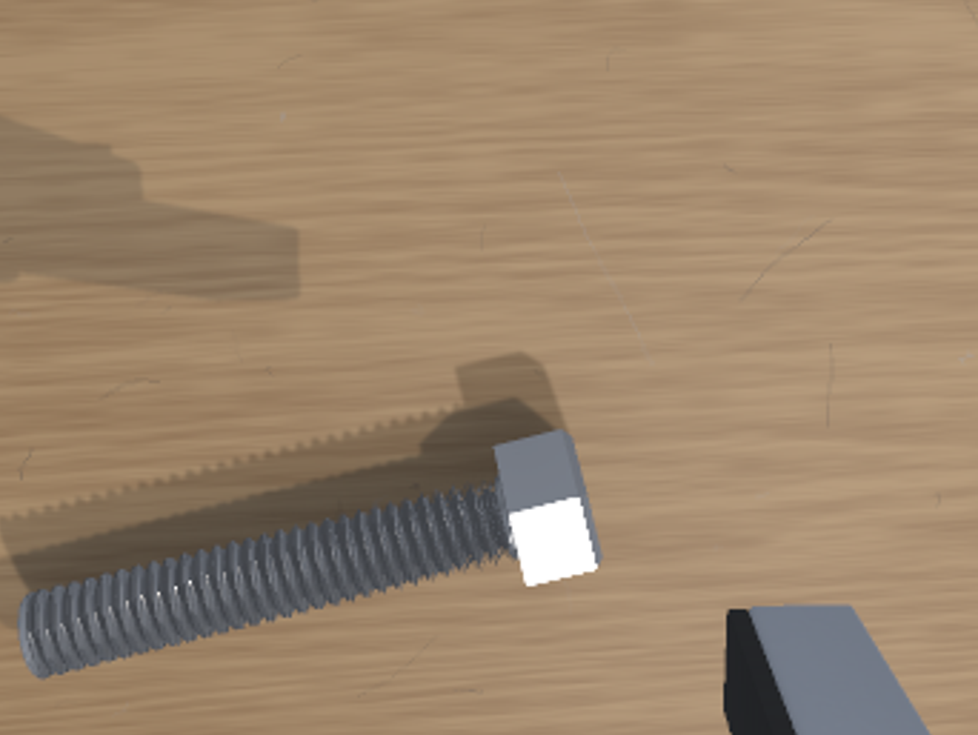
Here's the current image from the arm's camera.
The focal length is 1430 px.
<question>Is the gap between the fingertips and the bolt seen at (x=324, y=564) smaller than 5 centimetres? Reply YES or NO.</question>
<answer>NO</answer>
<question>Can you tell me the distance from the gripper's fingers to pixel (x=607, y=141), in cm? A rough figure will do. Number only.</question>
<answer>9</answer>
